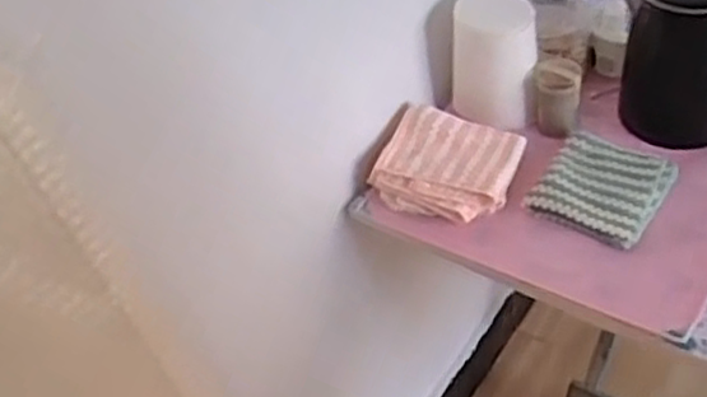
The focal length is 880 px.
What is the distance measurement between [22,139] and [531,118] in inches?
23.39

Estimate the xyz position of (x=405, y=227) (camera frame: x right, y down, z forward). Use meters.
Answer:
(0.054, 0.029, 0.888)

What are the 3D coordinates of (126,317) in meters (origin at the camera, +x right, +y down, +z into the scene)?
(-0.141, 0.075, 0.582)

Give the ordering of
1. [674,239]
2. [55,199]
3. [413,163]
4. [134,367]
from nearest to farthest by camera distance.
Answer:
[55,199]
[134,367]
[674,239]
[413,163]

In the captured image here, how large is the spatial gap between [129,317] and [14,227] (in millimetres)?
100

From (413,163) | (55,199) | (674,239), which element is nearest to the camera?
(55,199)

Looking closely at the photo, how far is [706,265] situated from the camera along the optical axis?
31.06 inches

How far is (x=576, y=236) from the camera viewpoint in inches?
32.74

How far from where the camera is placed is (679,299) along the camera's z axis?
75.8 cm

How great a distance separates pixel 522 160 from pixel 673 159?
157mm

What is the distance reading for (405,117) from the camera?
958mm

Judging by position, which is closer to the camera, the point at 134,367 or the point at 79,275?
the point at 79,275

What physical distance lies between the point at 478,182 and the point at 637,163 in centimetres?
17.9

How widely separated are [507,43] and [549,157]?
0.129m

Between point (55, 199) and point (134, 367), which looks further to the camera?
point (134, 367)

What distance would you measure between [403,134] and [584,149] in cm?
19.5

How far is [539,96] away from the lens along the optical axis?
3.081ft

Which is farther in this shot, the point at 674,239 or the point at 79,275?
the point at 674,239

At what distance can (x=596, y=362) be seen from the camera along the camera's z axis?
1258 mm

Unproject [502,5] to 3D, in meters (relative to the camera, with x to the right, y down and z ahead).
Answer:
(0.163, -0.211, 0.941)

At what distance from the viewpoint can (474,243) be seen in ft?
2.798

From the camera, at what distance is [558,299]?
0.796 m

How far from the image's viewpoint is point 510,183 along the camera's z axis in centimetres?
88.3
